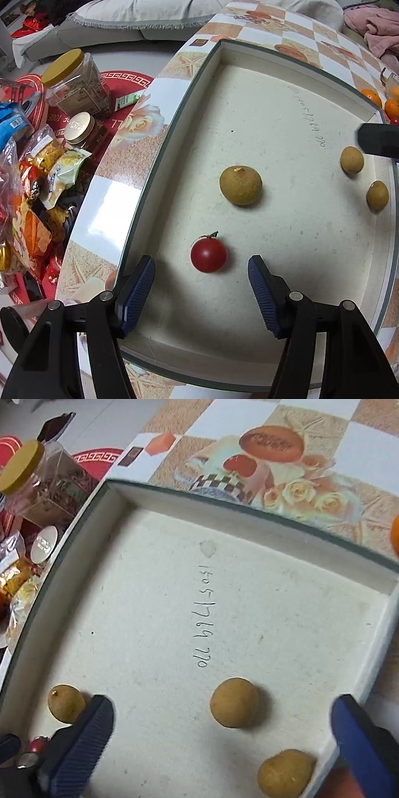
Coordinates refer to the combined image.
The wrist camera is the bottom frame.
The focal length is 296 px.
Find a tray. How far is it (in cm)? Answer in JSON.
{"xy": [253, 517], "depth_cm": 15.6}
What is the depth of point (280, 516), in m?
0.147
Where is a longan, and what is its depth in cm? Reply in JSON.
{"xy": [235, 703], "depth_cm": 13.9}
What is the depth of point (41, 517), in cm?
42.9
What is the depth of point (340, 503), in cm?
17.4
